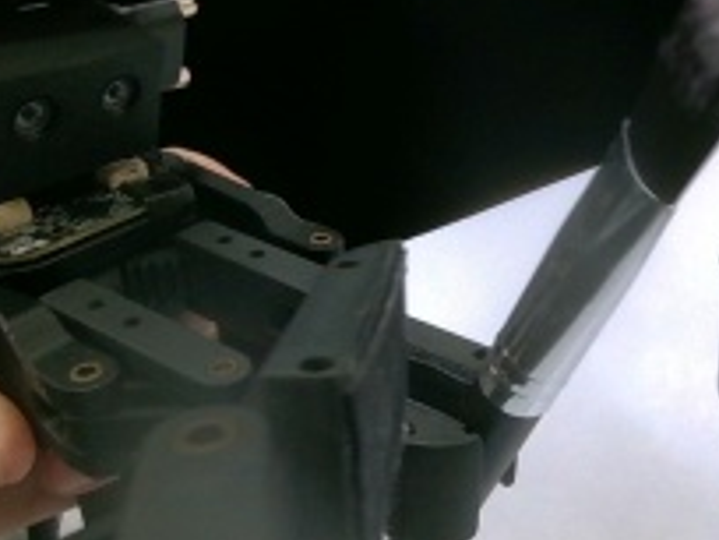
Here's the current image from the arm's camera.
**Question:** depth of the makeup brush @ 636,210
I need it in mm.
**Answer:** 82

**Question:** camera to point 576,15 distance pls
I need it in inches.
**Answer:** 44.2

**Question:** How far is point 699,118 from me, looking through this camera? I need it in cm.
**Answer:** 7.1

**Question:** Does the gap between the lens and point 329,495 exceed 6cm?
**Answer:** yes

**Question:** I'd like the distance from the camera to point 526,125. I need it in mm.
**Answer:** 1166

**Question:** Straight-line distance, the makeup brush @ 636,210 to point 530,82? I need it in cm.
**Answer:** 112.0

